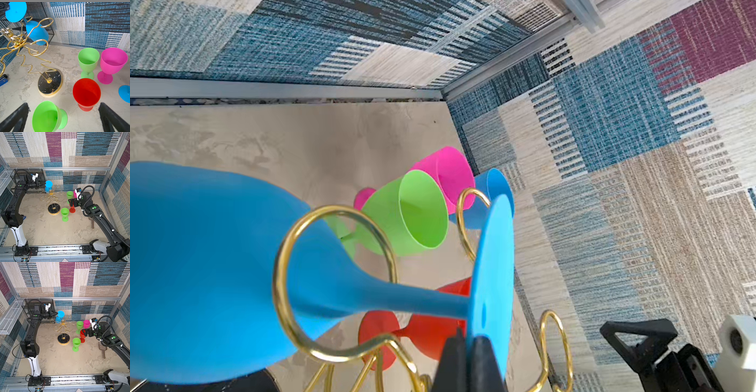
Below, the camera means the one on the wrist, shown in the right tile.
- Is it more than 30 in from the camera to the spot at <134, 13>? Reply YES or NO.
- NO.
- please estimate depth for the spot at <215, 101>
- Approximately 17.7 in.
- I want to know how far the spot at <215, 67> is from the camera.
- The spot at <215, 67> sits about 17.3 in away.
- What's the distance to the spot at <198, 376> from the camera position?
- It's roughly 5.7 in from the lens.
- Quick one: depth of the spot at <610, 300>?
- Around 32.1 in.
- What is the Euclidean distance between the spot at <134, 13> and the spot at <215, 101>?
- approx 5.4 in
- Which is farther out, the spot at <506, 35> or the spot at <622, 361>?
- That's the spot at <622, 361>.
